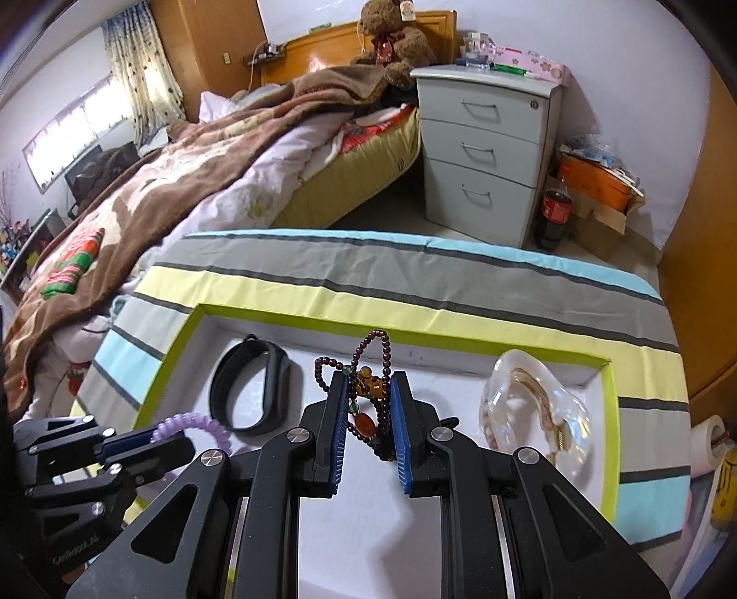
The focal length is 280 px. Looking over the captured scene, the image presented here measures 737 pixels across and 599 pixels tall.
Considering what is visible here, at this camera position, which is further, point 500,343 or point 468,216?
point 468,216

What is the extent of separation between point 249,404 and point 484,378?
146 mm

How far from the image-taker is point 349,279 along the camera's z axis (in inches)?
8.62

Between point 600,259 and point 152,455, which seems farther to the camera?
point 600,259

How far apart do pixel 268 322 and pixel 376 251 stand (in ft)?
0.35

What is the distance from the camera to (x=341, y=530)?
115 millimetres

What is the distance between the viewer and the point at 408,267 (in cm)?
21.8

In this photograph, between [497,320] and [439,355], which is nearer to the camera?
[439,355]

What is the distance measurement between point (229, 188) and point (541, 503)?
61.7 centimetres

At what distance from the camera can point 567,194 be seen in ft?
2.29

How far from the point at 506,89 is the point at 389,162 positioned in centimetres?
41.1

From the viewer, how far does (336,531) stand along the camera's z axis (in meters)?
0.11

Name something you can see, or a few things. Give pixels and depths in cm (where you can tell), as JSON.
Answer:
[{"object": "striped cloth", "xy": [415, 280], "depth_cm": 20.9}, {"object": "green-rimmed tray", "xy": [174, 349], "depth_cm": 16.7}, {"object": "clear shell-shaped dish", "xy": [534, 410]}]

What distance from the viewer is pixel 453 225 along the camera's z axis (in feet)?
3.16

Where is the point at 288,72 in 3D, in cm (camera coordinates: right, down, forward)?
(-50.0, -151.2, 128.1)

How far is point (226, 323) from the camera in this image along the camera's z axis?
193 mm

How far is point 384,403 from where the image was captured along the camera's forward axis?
117 mm

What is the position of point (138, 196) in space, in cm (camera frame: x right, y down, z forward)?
(-72.9, -36.0, 63.2)
